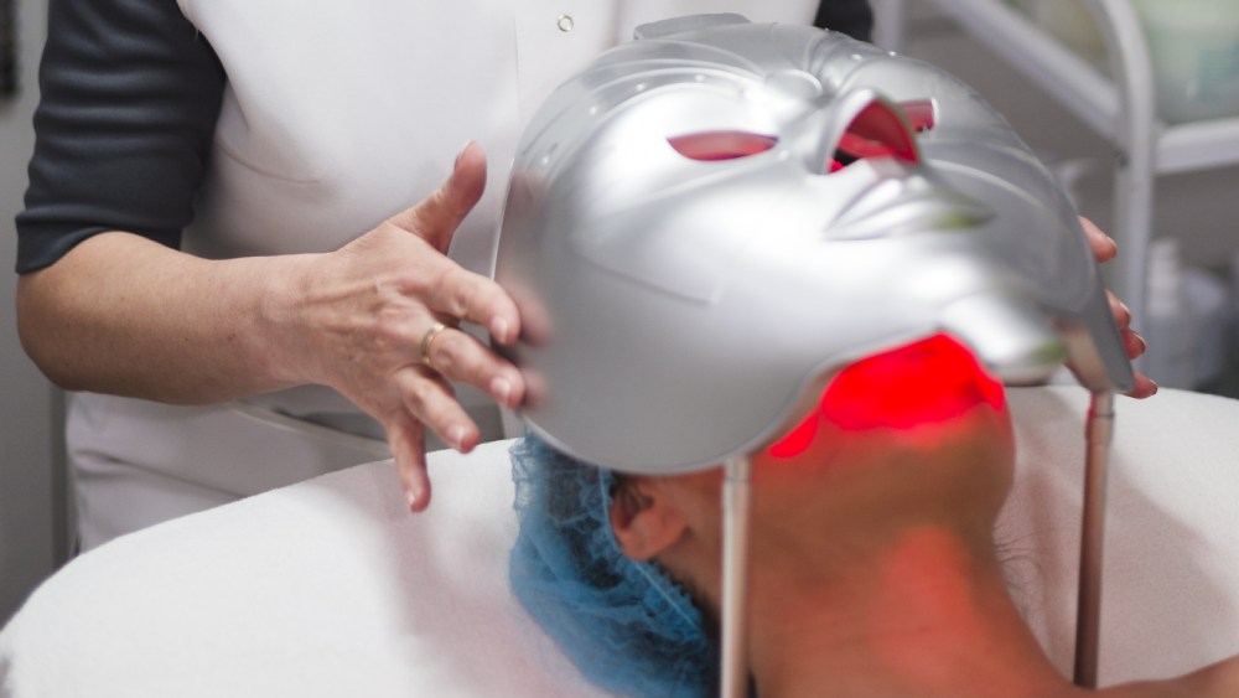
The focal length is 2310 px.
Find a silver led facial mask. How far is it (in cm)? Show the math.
Location: (773, 238)
Endpoints: (501, 258), (1076, 218)
Size in the image = √((1076 − 501)² + (258 − 218)²) = 576 px
Actual size ≈ 26.7 cm
Distance = focal length × actual size / size in the image = 2310 × 26.7 / 576 = 107.1 cm
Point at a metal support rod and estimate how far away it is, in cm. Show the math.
Location: (1093, 537)
Endpoints: (1083, 686), (1103, 391)
Size in the image = √((1103 − 1083)² + (686 − 391)²) = 296 px
Actual size ≈ 14.8 cm
Distance = focal length × actual size / size in the image = 2310 × 14.8 / 296 = 115.5 cm
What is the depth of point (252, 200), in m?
1.413
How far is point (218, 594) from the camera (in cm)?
126.8
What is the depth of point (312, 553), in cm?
130.3
